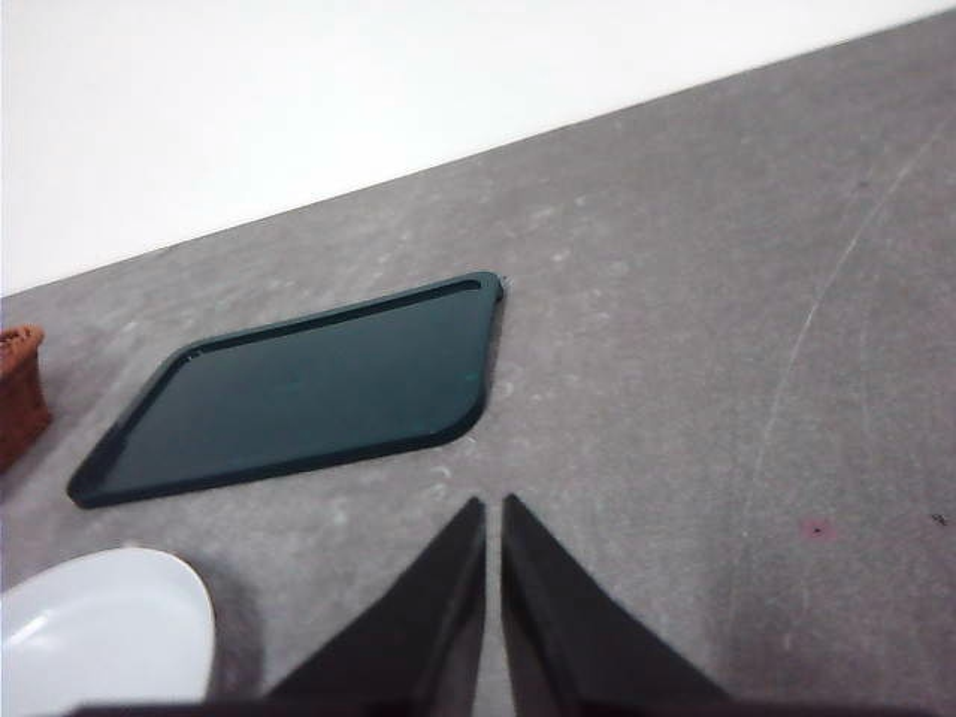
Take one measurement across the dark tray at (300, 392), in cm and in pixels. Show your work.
True span ≈ 27.2 cm
Edge pixels: (90, 451), (497, 348)
Span in pixels = sqrt((497 - 90)^2 + (451 - 348)^2) = 420 px
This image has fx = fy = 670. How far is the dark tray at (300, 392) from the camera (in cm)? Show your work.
Distance from the camera = focal length * true span / span in pixels = 670 * 27.2 / 420 = 43.4 cm
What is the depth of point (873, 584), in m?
0.212
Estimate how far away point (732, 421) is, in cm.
28.6
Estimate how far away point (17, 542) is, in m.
0.393
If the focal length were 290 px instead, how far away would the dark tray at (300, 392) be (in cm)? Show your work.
Distance from the camera = focal length * true span / span in pixels = 290 * 27.2 / 420 = 18.8 cm
